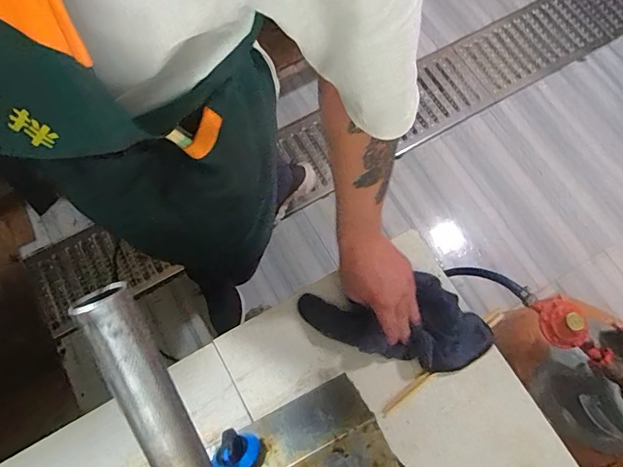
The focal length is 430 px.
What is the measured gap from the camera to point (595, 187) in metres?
1.50

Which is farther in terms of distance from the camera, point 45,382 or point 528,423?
point 45,382

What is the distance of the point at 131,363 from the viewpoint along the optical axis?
0.842 feet

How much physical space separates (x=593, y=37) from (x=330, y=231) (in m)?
1.36

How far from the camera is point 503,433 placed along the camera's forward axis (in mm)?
580

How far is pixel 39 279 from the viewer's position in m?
1.37

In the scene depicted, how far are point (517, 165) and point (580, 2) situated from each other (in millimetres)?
855

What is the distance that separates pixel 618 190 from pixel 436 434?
135.3cm

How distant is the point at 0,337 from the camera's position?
1339 millimetres

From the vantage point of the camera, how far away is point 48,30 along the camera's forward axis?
0.20m

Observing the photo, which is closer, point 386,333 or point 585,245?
point 386,333

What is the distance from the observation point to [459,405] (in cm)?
59.7

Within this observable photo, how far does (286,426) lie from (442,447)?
220mm

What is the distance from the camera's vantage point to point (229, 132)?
0.47 m

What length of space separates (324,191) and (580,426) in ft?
3.20

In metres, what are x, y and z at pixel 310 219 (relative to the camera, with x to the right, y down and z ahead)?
(-0.003, -0.049, 1.470)

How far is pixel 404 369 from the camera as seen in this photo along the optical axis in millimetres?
599

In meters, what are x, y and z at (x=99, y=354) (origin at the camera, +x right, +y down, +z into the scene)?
(-0.129, 0.074, 0.258)

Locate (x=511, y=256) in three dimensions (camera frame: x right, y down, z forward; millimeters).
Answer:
(662, 77, 1421)

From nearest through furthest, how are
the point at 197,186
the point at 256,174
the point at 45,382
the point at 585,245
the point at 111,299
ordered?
the point at 111,299 → the point at 197,186 → the point at 256,174 → the point at 45,382 → the point at 585,245

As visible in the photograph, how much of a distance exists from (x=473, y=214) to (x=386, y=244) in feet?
3.35

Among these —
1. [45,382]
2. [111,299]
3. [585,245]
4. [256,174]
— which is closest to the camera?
[111,299]

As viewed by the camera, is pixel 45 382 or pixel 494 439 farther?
pixel 45 382
